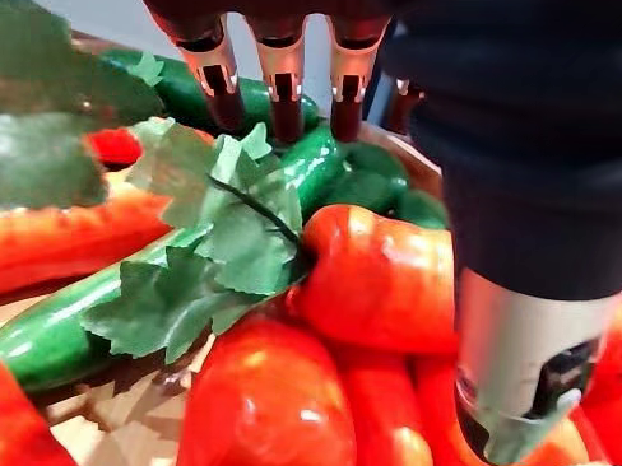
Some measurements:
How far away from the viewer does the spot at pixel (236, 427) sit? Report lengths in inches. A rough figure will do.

It's roughly 3 in from the lens.

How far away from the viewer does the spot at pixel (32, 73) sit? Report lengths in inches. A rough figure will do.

It's roughly 3 in from the lens.

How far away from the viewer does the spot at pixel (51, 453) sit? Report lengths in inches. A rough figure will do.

It's roughly 4 in from the lens.

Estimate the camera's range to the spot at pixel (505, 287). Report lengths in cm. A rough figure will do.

The spot at pixel (505, 287) sits about 7 cm away.

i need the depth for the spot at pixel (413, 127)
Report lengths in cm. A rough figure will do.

About 6 cm from the camera.

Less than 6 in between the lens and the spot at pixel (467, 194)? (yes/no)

Yes.

